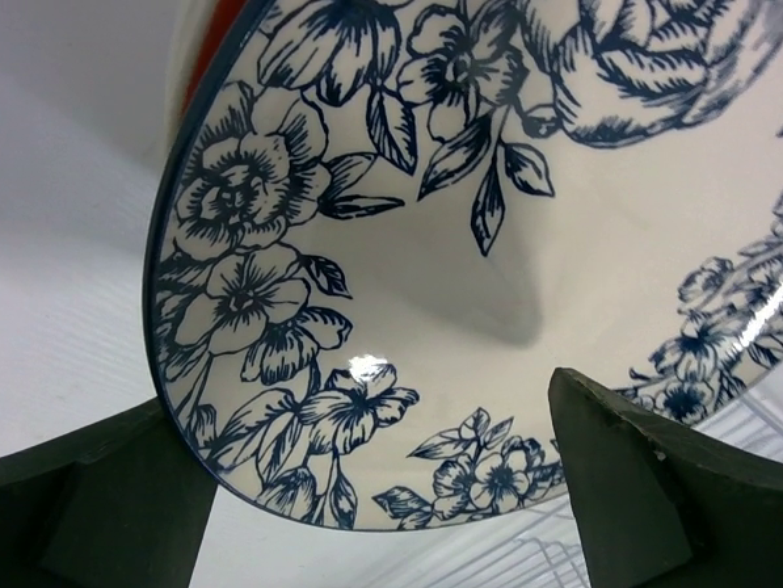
Looking down the gripper's axis, the fingertips are behind the floral plate @ (429,204) by 0.5 inches.
The TCP must translate sideways to align with the floral plate @ (429,204), by 0.4 inches right.
